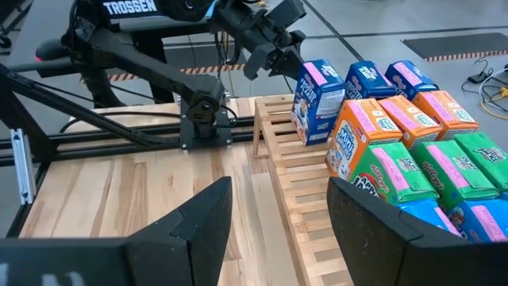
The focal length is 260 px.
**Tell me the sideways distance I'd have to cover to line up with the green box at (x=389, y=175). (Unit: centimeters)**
12.0 centimeters to the right

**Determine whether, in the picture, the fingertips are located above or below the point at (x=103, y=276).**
above

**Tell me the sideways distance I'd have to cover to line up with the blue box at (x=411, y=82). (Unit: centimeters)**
21.1 centimeters to the right

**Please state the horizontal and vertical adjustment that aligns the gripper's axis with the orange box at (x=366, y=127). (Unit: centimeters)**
11.6 centimeters to the right, then 3.1 centimeters down

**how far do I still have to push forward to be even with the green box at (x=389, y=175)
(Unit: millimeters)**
131 millimeters

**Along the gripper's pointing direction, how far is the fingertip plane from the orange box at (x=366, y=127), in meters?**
0.193 meters

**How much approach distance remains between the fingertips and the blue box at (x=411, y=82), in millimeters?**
280 millimeters

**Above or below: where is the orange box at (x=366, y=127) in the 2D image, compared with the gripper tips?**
above

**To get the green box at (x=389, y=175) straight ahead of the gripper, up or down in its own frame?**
down

